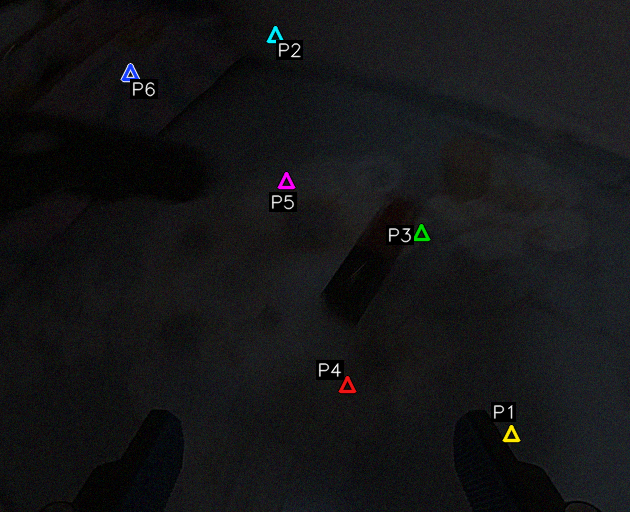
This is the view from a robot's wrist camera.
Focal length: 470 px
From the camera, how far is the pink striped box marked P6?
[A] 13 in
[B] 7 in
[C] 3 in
[A]
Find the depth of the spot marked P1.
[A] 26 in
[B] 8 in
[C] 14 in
[B]
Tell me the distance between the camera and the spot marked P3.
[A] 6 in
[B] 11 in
[B]
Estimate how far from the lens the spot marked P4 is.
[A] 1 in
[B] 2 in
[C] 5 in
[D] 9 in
[D]
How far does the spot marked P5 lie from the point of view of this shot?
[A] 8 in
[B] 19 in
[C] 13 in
[C]
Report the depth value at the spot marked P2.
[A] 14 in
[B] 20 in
[A]
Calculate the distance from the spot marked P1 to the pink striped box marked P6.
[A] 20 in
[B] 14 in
[B]
